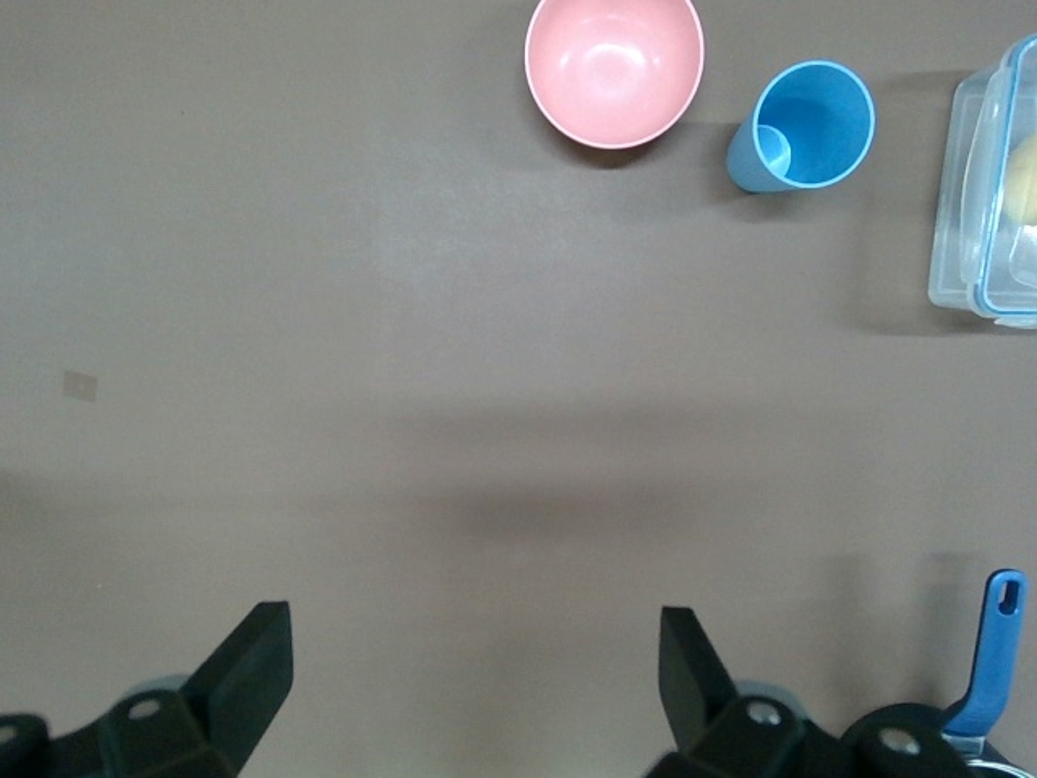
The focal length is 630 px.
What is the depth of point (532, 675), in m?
0.603
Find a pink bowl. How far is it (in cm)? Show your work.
Pixel: (613, 65)
Endpoints: (527, 74), (700, 74)
Apparent size = 700 - 527 = 173 px
True size: about 13.1 cm
Depth = focal length * true size / apparent size = 630 * 13.1 / 173 = 47.7 cm
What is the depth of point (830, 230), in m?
0.536
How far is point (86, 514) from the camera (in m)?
0.585
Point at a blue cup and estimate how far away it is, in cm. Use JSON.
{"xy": [807, 130], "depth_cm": 49.1}
